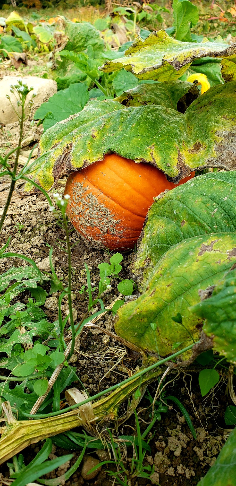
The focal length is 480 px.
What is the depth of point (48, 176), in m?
0.807
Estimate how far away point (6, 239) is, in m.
0.944
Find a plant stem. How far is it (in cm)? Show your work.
Position in the image: (114, 386)
Opposite edges: (25, 415), (197, 342)
Apparent size = sqrt((197 - 25)^2 + (415 - 342)^2) = 187 px
Physical size ≈ 22.6 cm
Distance from the camera = focal length * physical size / apparent size = 480 * 22.6 / 187 = 58.0 cm
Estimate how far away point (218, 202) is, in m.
0.642
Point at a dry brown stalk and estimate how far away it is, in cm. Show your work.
Position in the image: (61, 365)
Opposite edges: (30, 412), (119, 293)
Apparent size = sqrt((119 - 30)^2 + (412 - 293)^2) = 149 px
Physical size ≈ 19.8 cm
Distance from the camera = focal length * physical size / apparent size = 480 * 19.8 / 149 = 63.8 cm
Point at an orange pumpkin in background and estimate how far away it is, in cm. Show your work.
Position in the image: (114, 199)
Opposite edges: (72, 223), (192, 172)
Apparent size = sqrt((192 - 72)^2 + (223 - 172)^2) = 130 px
Physical size ≈ 22.1 cm
Distance from the camera = focal length * physical size / apparent size = 480 * 22.1 / 130 = 81.6 cm
